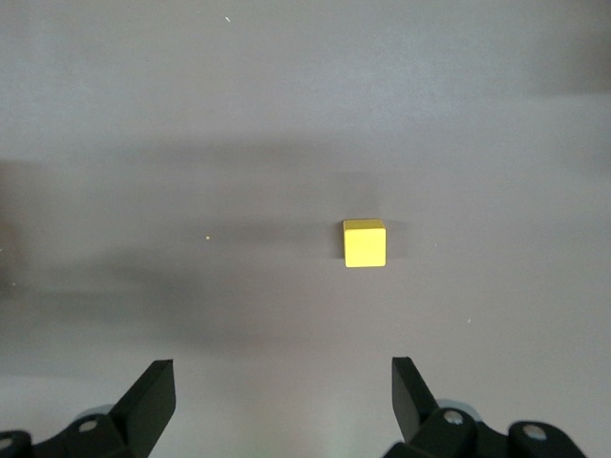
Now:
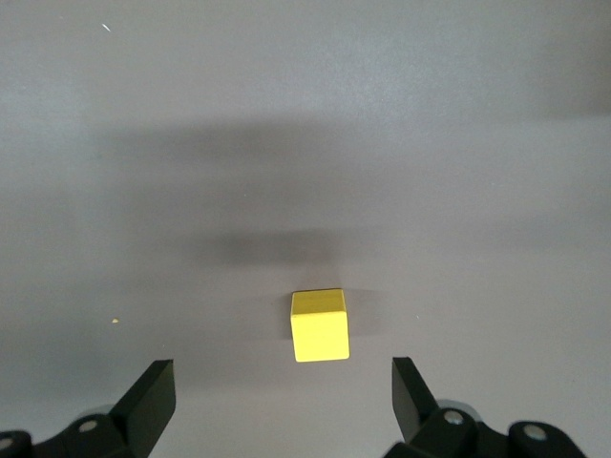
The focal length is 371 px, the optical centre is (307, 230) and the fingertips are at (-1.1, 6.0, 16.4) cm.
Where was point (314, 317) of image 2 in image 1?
[361, 231]
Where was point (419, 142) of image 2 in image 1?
[443, 109]
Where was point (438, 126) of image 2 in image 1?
[458, 98]
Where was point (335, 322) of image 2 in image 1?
[377, 235]
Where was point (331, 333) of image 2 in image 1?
[373, 244]
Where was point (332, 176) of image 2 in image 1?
[376, 132]
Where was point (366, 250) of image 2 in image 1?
[400, 190]
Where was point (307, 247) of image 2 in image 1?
[354, 185]
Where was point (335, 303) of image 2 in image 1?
[377, 224]
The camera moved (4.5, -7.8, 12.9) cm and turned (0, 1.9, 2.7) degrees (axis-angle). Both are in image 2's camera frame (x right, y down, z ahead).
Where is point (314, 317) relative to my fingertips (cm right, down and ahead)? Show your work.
In image 1: (361, 231)
Lens distortion: small
Without the rotation = (361, 231) rotated by (0, -1.9, -2.7) degrees = (348, 229)
Disparity in y = 229 − 317 = -88 px
Pixels from centre = 229 − 230 = -1 px
Depth = (focal length × move down − pixels from centre × move ahead) / disparity = (371 × (-7.8) − (-1) × 12.9) / (-88) = (-2893.8 − (-12.9)) / (-88) = -2880.9 / (-88) = 32.7 cm
Right of the camera = (x − centre x) × depth / focal length = (314 − 307) × 32.7 / 371 = 0.6 cm
Down from the camera = (y − centre y) × depth / focal length = (317 − 230) × 32.7 / 371 = 7.7 cm
Offset = (right, down, depth) − fingertips = (0.6, 7.7, 32.7) − (-1.1, 6.0, 16.4) = (1.7, 1.7, 16.3) cm
Between the fingers? no
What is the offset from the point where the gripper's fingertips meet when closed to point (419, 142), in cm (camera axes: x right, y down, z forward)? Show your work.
In image 1: (443, 109)
Lens distortion: small
Without the rotation = (443, 109) rotated by (0, -1.9, -2.7) degrees = (423, 104)
Disparity in y = 104 − 142 = -38 px
Pixels from centre = 104 − 230 = -126 px
Depth = (focal length × move down − pixels from centre × move ahead) / disparity = (371 × (-7.8) − (-126) × 12.9) / (-38) = (-2893.8 − (-1625.4)) / (-38) = -1268.4 / (-38) = 33.4 cm
Right of the camera = (x − centre x) × depth / focal length = (419 − 307) × 33.4 / 371 = 10.1 cm
Down from the camera = (y − centre y) × depth / focal length = (142 − 230) × 33.4 / 371 = -7.9 cm
Offset = (right, down, depth) − fingertips = (10.1, -7.9, 33.4) − (-1.1, 6.0, 16.4) = (11.2, -13.9, 17.0) cm
Between the fingers? no
